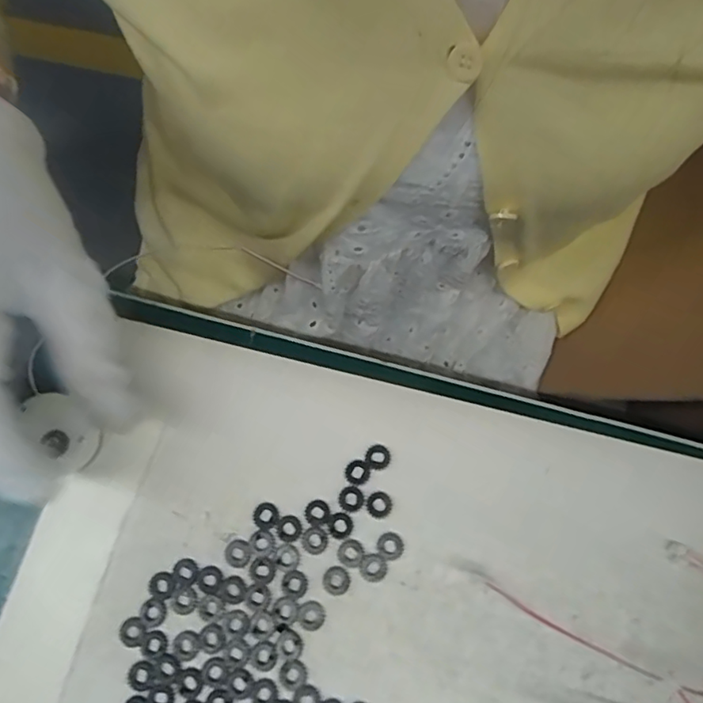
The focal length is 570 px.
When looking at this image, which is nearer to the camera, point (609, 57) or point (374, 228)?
point (609, 57)

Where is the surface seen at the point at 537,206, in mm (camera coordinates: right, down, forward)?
(87, -68, 270)

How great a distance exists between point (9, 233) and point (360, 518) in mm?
163

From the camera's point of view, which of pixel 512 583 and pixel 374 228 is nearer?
pixel 512 583

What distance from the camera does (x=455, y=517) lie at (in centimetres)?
22.9

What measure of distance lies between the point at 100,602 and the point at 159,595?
25mm

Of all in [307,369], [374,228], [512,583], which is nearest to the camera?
[512,583]

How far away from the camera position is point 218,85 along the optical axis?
0.706 feet

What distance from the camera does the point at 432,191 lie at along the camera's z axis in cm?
26.0

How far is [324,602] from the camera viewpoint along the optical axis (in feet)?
0.732

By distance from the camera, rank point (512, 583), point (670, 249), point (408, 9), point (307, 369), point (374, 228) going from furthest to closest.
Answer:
1. point (670, 249)
2. point (374, 228)
3. point (307, 369)
4. point (512, 583)
5. point (408, 9)

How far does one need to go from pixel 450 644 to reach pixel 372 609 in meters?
0.032

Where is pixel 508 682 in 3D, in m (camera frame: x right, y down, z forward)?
(0.058, 0.123, 0.213)

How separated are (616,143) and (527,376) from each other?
0.183 metres

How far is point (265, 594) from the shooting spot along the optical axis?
22.4 centimetres

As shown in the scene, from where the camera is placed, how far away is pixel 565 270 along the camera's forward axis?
14.43 inches

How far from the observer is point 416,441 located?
0.238m

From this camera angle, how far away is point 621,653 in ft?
0.692

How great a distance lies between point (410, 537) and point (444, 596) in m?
0.025

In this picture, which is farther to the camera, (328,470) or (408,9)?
(328,470)

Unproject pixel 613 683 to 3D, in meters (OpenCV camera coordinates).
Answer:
(0.095, 0.121, 0.208)

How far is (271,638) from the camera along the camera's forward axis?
0.722 ft

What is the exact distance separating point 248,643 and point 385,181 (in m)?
0.196
